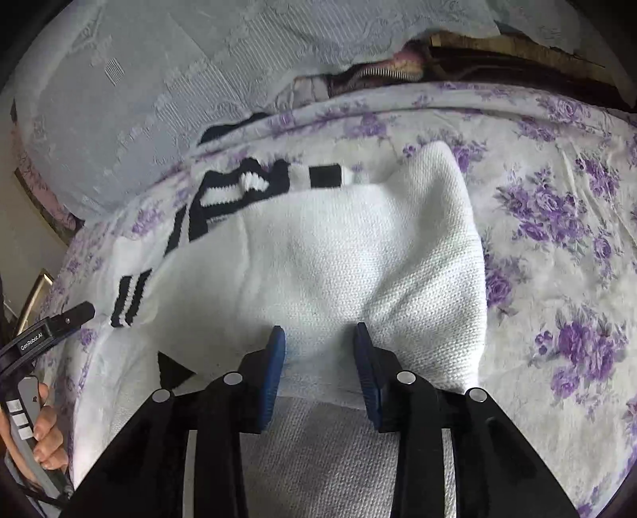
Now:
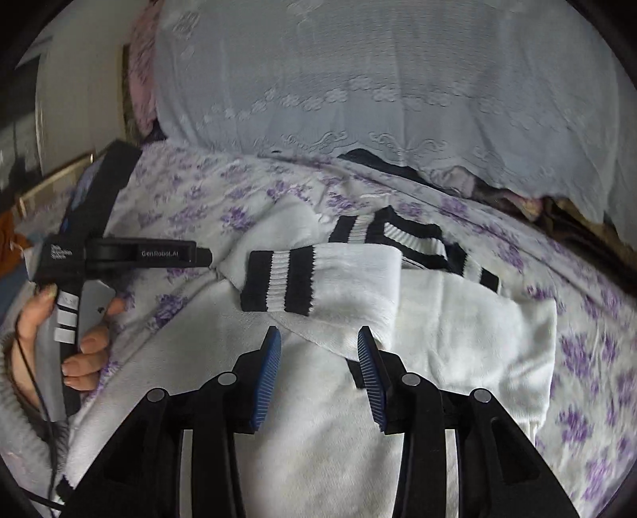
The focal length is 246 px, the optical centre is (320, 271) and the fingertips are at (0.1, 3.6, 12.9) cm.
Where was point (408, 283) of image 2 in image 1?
[215, 247]
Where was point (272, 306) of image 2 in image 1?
[123, 325]
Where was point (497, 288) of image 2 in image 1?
[342, 180]
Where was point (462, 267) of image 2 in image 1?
[288, 183]
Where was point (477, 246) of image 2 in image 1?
[310, 146]
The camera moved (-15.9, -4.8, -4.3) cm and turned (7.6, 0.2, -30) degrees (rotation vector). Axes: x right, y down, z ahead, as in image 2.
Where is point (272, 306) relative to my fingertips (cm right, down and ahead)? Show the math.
Match in image 1: (123, 325)
Lens distortion: too large to triangulate
Depth ~ 20.3 cm
Right of the camera = (x - centre x) * depth / focal length = (272 - 320) * 20.3 / 246 = -4.0 cm
Down from the camera = (y - centre y) * depth / focal length = (306 - 271) * 20.3 / 246 = 2.9 cm
Offset = (right, down, depth) - fingertips = (-4.0, 2.9, 20.3) - (0.1, 3.6, 12.9) = (-4.1, -0.7, 7.4) cm
Between the fingers? no
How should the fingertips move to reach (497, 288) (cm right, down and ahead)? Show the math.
Match in image 1: (342, 180)
Lens distortion: too large to triangulate
Depth ~ 22.2 cm
Right of the camera ~ 19.8 cm
Down from the camera ~ 1.9 cm
Offset = (right, down, depth) - fingertips = (19.8, 1.9, 22.2) - (0.1, 3.6, 12.9) = (19.7, -1.7, 9.3) cm
Between the fingers? no
